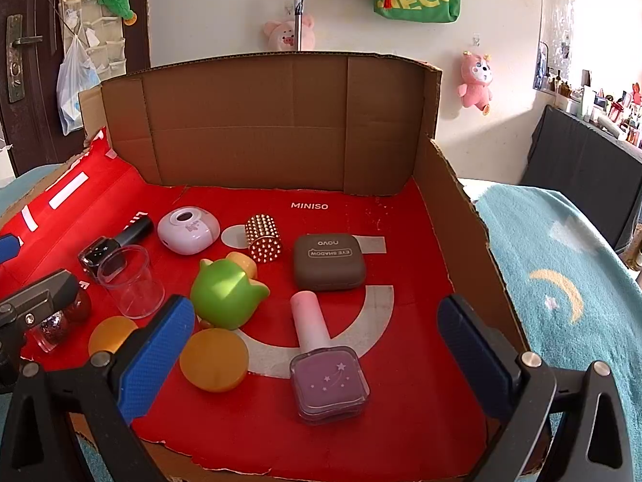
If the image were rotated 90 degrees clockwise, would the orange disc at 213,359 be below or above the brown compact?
above

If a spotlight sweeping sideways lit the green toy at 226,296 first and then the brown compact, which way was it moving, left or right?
right

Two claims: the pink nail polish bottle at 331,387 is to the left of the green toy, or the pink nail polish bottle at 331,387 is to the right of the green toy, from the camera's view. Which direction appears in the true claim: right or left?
right

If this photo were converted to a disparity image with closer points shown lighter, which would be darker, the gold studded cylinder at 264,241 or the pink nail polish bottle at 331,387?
the gold studded cylinder

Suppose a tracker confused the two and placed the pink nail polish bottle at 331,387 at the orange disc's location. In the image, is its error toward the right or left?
left

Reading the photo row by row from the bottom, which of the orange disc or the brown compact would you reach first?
the orange disc

